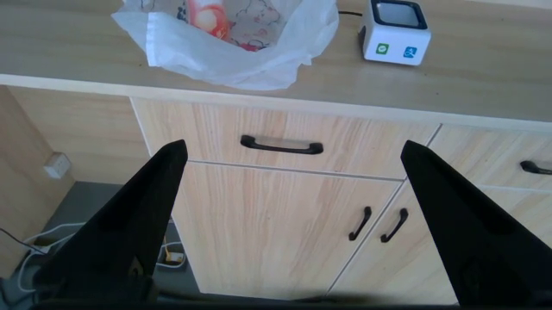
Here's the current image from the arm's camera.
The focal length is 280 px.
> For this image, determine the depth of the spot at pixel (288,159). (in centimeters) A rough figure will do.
48 cm, roughly.
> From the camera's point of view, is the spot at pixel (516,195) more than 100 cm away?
No
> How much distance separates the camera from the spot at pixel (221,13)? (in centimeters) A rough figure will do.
Close to 39 cm.
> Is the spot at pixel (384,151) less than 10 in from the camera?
No
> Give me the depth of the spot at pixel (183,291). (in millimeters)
Maybe 1102 mm.
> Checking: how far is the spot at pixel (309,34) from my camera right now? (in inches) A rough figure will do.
Around 15 in.
